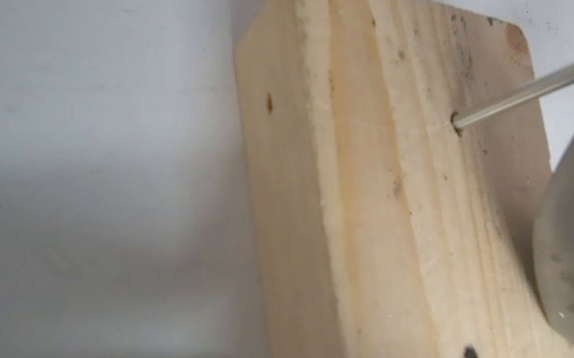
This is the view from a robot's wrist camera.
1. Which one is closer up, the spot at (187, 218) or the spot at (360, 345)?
the spot at (360, 345)
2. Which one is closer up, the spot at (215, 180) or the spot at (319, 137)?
the spot at (319, 137)
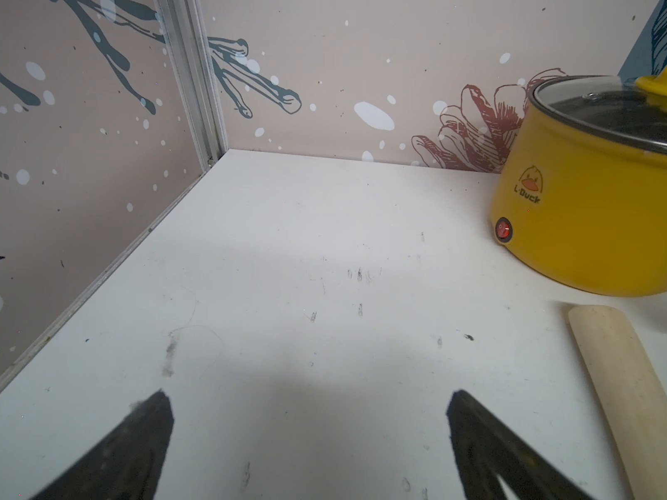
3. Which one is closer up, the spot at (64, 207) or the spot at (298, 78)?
the spot at (64, 207)
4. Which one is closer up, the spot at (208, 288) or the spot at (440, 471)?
the spot at (440, 471)
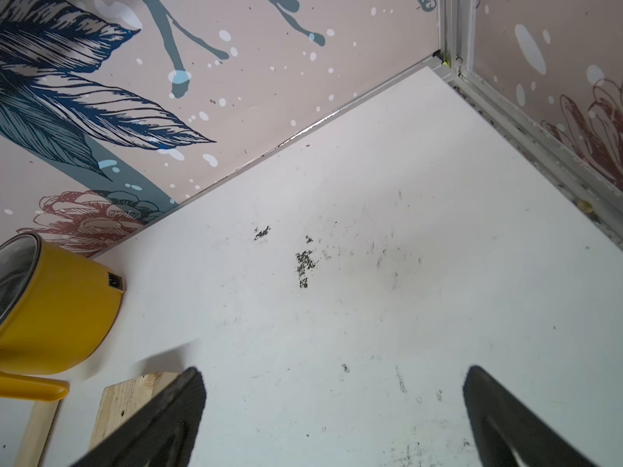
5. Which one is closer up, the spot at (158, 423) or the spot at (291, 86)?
the spot at (158, 423)
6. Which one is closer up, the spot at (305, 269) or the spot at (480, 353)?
the spot at (480, 353)
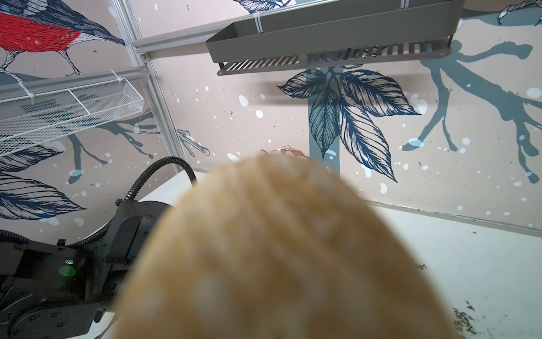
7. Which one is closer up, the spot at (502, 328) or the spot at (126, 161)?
the spot at (502, 328)
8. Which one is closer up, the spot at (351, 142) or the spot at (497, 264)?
the spot at (497, 264)
